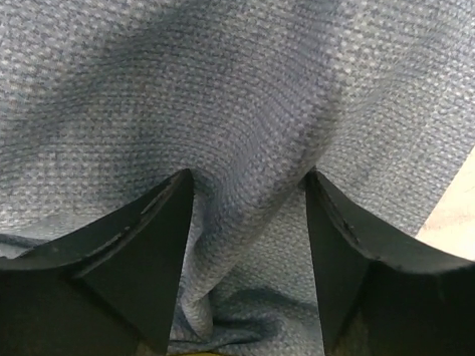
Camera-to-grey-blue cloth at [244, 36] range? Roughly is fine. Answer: roughly 121 mm
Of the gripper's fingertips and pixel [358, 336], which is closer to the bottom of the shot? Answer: pixel [358, 336]
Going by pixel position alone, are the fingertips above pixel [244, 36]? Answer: no
